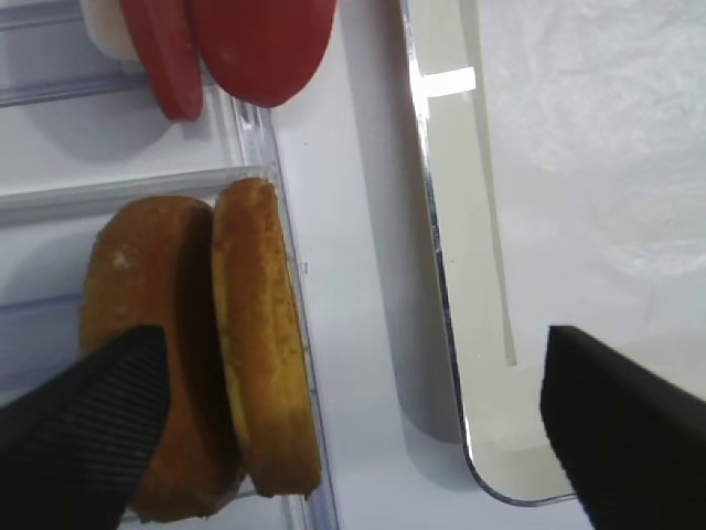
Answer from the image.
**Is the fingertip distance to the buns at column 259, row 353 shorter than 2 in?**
Yes

